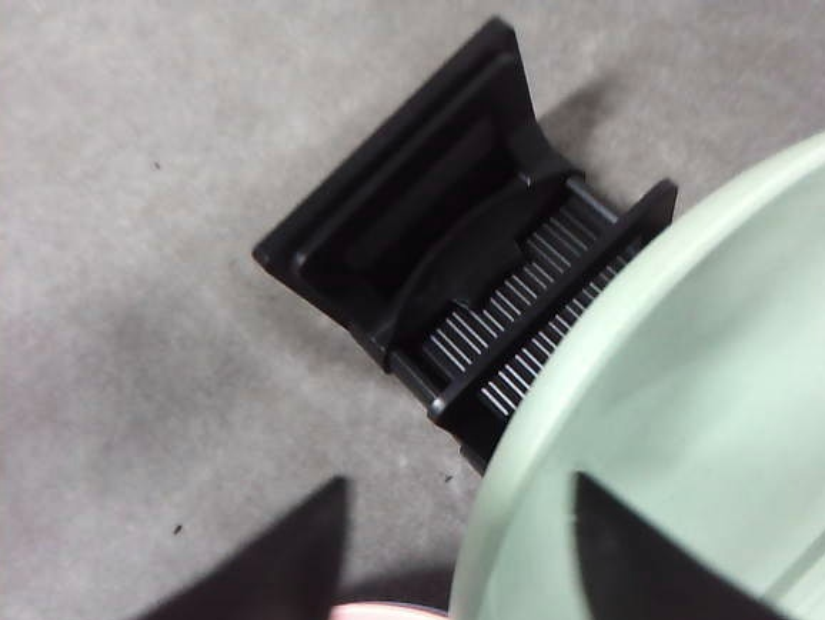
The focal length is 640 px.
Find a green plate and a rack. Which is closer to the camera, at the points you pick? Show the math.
Green plate: pixel (702, 387), depth ≈ 15.0 cm
Rack: pixel (404, 243), depth ≈ 24.3 cm
Compare the depths: 15.0 < 24.3
Closer: green plate
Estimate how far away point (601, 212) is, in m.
0.254
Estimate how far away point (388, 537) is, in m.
0.264
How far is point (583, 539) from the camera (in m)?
0.106
